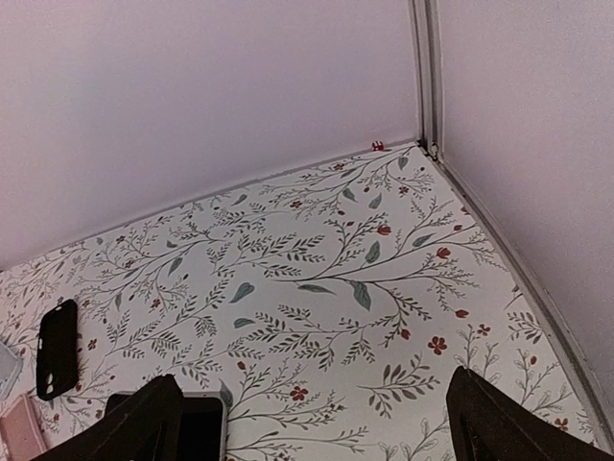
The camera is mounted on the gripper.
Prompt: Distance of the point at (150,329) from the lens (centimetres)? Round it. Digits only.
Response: 34

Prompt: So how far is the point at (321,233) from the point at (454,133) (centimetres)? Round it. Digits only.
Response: 25

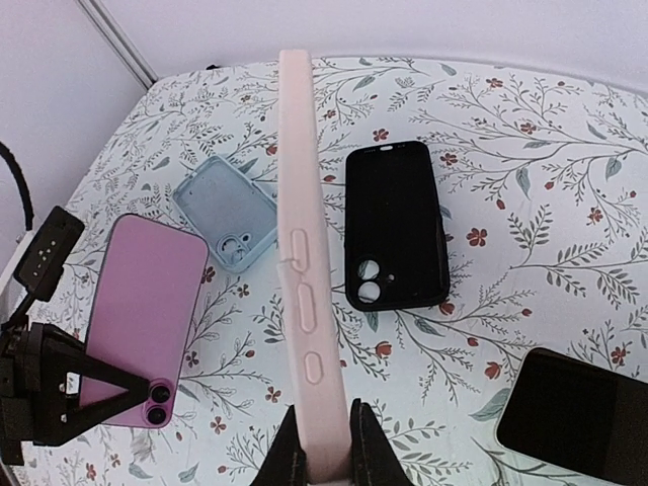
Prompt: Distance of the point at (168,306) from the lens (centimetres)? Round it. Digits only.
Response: 21

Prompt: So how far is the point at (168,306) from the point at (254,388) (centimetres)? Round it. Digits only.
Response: 9

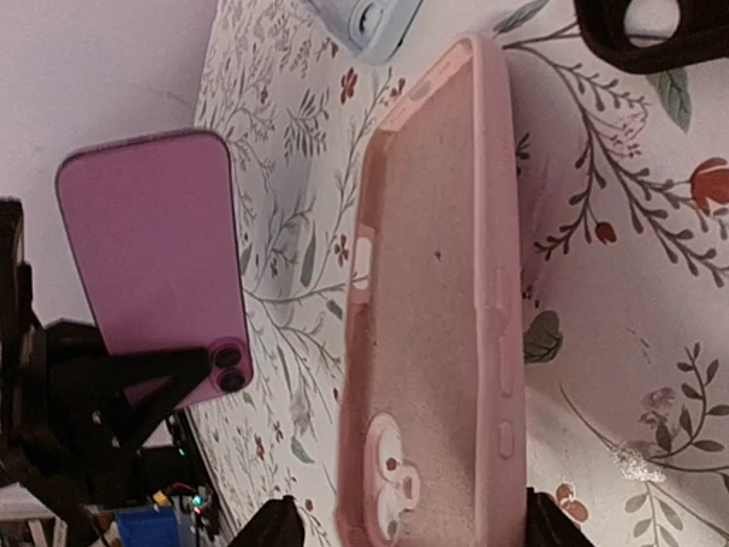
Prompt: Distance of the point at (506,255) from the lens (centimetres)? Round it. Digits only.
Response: 10

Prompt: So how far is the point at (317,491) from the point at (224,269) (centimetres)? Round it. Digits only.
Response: 13

